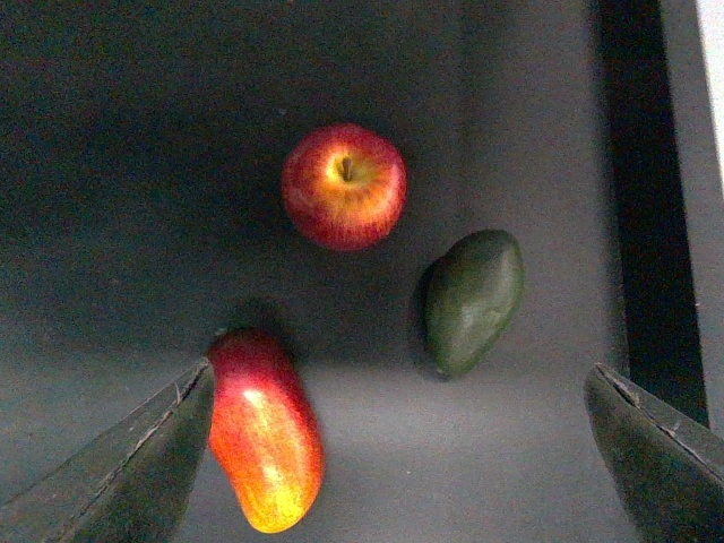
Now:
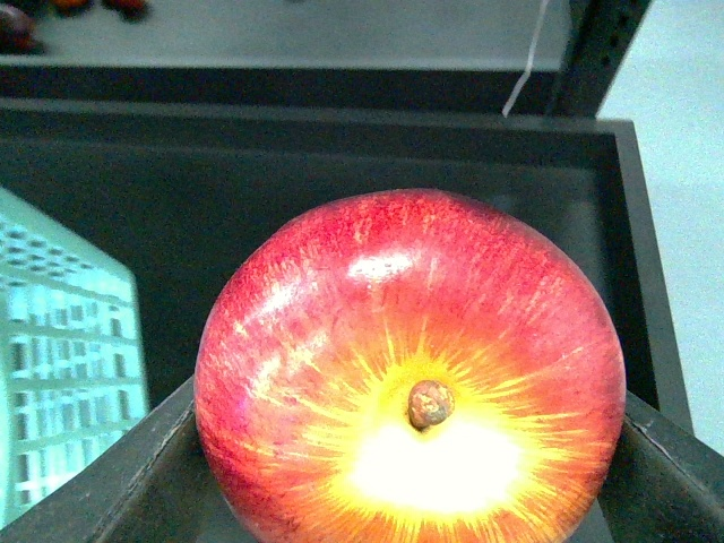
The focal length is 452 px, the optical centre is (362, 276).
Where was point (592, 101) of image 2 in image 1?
out of view
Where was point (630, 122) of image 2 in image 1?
out of view
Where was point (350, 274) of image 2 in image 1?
moved
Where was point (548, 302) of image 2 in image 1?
moved
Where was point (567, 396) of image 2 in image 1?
moved
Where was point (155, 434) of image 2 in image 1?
on the gripper
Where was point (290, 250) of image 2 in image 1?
moved
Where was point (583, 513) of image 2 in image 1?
moved
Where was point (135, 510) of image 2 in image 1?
on the gripper
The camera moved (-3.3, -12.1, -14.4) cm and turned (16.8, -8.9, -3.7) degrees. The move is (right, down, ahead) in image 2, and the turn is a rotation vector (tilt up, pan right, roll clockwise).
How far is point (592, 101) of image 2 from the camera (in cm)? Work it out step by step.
Match in image 1: out of view, so can't triangulate
Depth: about 59.6 cm
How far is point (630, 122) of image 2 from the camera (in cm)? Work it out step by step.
Match in image 1: out of view, so can't triangulate
Depth: about 58.4 cm
